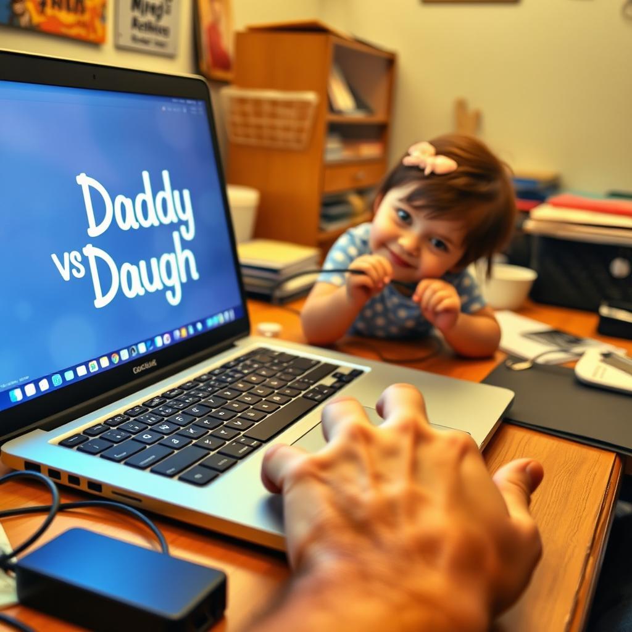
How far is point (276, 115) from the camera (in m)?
1.499
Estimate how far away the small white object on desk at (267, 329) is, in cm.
95.5
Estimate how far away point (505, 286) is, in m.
1.232
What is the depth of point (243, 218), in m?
1.395
